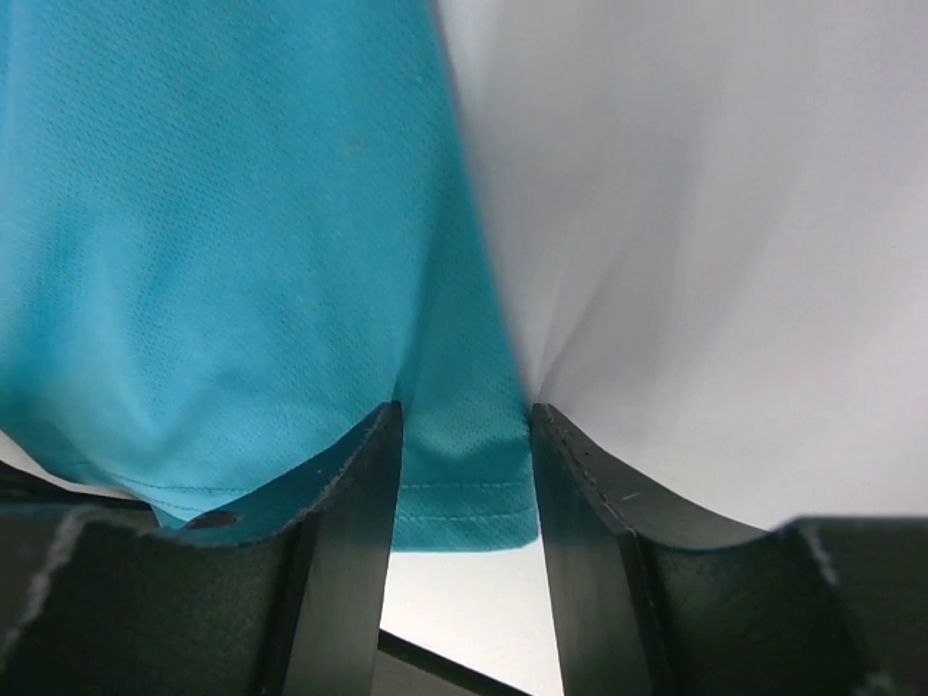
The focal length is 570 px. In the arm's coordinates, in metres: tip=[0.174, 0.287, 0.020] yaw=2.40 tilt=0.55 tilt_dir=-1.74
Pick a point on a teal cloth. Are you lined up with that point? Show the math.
Teal cloth: at (242, 257)
Spot straight below the gripper: (482, 389)
Offset right in the picture ~ -0.069 m
Offset up in the picture ~ 0.035 m
Picture right, in the arm's axes = (cos(yaw), sin(yaw)) = (cos(2.40), sin(2.40)) = (-0.737, 0.675)
Picture up, in the arm's axes = (-sin(yaw), cos(yaw)) = (-0.675, -0.737)
Move = offset right * picture right + offset up * picture up = -0.069 * (-0.737, 0.675) + 0.035 * (-0.675, -0.737) = (0.027, -0.072) m
Target = tip + move = (0.174, 0.287) + (0.027, -0.072) = (0.201, 0.215) m
Distance to move = sqrt(0.027**2 + (-0.072)**2) = 0.077 m
Lined up (within 0.02 m)? 0.077 >= 0.02, so no
